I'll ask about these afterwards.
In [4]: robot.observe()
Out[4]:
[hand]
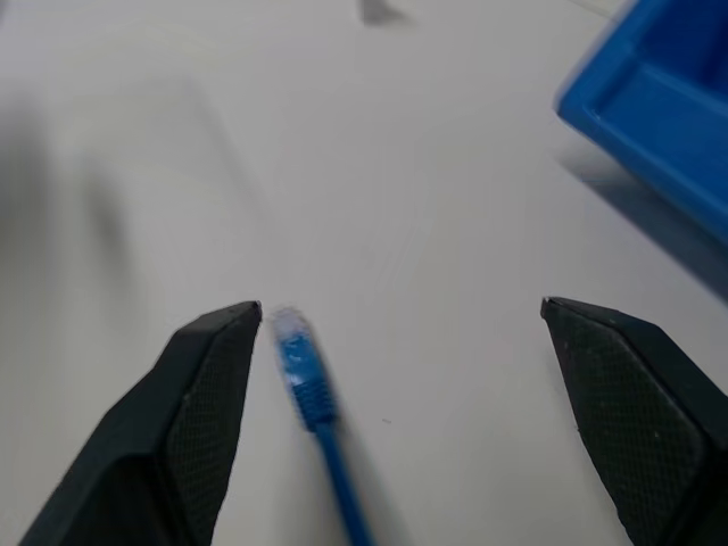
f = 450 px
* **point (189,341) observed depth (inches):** 2.9
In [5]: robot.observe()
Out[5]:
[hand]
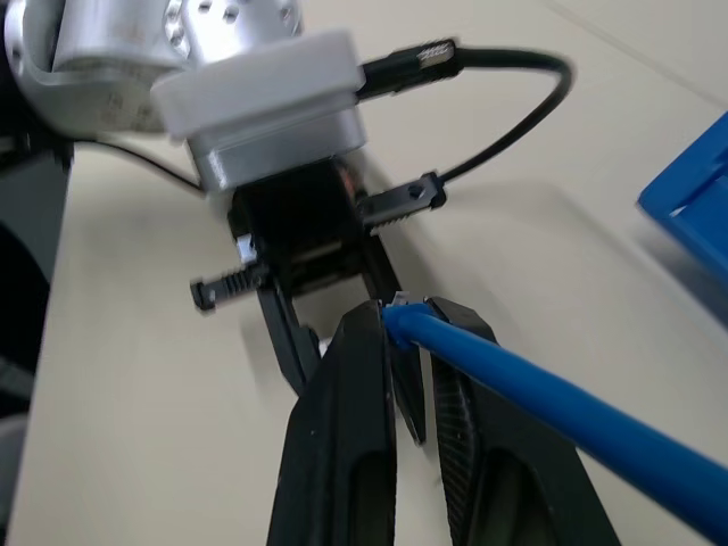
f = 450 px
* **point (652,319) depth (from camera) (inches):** 8.0
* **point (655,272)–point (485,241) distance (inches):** 3.3
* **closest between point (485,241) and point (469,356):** point (469,356)
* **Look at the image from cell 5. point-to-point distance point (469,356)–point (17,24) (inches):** 7.7
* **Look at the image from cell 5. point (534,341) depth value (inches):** 8.0
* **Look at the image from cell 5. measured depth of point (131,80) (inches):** 6.6
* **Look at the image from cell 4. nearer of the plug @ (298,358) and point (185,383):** point (185,383)
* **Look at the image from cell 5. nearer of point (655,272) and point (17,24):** point (17,24)
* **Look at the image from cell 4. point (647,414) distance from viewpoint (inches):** 2.6
